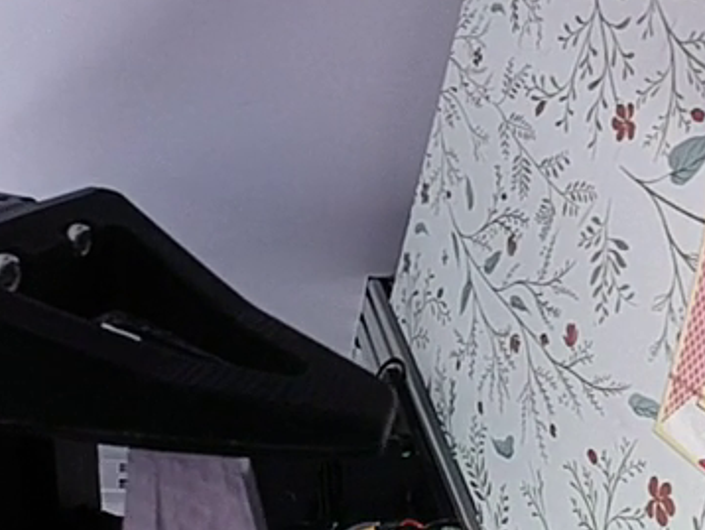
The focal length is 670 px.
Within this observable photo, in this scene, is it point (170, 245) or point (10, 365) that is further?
point (170, 245)

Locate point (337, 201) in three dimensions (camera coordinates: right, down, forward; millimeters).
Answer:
(-13, -58, 614)

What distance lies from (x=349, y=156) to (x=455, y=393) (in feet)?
0.813

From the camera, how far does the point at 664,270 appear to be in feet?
0.815

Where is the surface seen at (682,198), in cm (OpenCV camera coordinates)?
(12.8, -2.8, 24.0)

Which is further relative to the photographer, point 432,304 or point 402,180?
point 402,180

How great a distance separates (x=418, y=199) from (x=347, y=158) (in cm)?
9.1

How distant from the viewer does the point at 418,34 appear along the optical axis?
1.786 ft

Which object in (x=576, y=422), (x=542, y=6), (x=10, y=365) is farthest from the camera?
(x=542, y=6)

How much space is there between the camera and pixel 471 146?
0.445m

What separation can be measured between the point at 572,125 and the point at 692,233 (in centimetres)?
10.8

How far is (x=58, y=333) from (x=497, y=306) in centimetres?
33.1

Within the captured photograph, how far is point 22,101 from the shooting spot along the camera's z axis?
508 millimetres

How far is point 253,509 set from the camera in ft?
0.264

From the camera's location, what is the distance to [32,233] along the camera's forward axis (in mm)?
106

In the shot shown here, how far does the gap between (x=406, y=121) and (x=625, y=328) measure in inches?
13.99

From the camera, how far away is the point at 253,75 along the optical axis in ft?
1.769

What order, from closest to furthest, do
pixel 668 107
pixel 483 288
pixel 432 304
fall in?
pixel 668 107 < pixel 483 288 < pixel 432 304

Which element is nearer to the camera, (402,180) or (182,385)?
(182,385)

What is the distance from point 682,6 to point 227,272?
47.8cm

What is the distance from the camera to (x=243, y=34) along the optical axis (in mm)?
520

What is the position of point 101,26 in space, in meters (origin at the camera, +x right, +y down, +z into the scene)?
(-0.201, -0.194, 0.493)

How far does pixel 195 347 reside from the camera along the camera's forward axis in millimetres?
117
